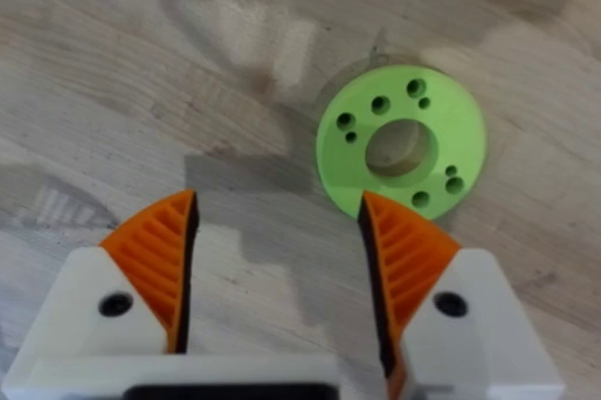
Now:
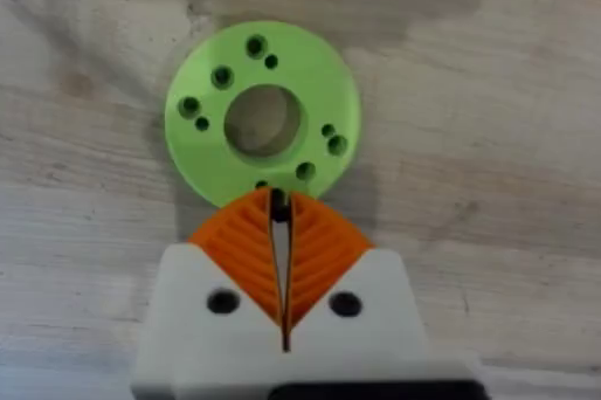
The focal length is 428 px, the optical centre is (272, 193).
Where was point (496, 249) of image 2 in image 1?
[558, 320]
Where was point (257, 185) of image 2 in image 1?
hidden
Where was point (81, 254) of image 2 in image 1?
[214, 216]
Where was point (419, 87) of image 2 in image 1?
[539, 162]
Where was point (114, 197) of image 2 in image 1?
[257, 178]
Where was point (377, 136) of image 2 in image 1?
[488, 192]
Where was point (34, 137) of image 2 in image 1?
[216, 115]
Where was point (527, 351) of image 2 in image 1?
out of view
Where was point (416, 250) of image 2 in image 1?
hidden
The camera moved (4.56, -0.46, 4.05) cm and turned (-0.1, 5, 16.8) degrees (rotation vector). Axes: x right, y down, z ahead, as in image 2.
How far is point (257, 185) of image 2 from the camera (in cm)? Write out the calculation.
Match in image 1: hidden, so can't triangulate
Depth by eye ≈ 20.9 cm
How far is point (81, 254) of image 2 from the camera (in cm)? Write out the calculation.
Match in image 1: (214, 216)
Lens distortion: small
Corrected for the turn = (214, 216) rotated by (0.1, -5, -16.8) degrees = (185, 237)
Shift in x = 185 - 81 = 104 px
Pixels from centre = 185 - 272 = -87 px
Depth = (focal length · move right - pixels from centre · move ahead) / shift = (428 · 4.56 - (-87) · 4.05) / 104 = (1951.68 - (-352.35)) / 104 = 2304.03 / 104 = 22.2 cm
